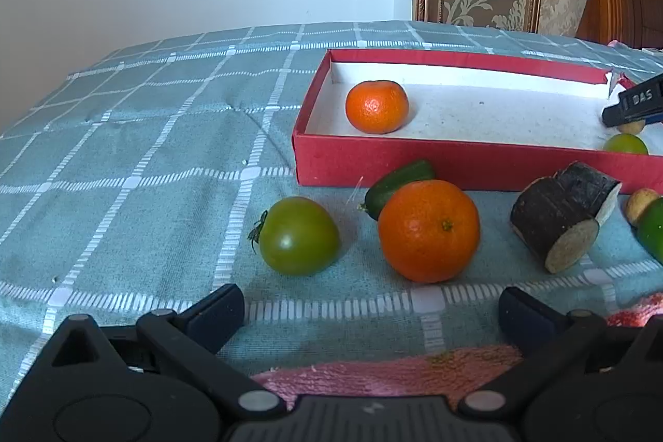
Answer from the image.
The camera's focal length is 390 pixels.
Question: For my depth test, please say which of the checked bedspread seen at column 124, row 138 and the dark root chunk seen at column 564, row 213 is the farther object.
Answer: The checked bedspread

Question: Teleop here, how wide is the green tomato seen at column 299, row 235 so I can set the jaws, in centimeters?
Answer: Approx. 3.4cm

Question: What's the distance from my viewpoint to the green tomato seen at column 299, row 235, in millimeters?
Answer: Approx. 151mm

